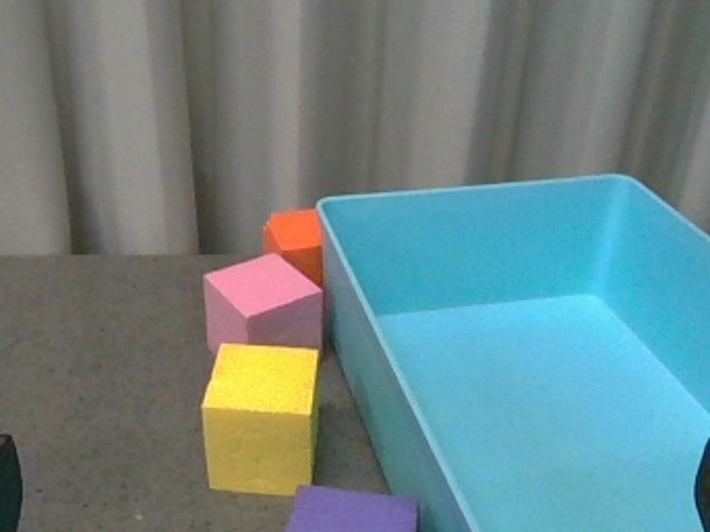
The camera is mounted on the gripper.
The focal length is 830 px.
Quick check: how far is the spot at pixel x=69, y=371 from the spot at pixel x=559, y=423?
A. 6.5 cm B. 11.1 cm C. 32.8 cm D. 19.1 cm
C
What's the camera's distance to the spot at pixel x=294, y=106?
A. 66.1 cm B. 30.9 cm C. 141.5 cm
A
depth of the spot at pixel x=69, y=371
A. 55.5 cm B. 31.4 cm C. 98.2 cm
A
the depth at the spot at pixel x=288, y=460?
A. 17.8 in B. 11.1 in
A
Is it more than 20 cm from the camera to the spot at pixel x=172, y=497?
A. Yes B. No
A
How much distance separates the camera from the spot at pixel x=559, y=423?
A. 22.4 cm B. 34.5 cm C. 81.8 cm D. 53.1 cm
D
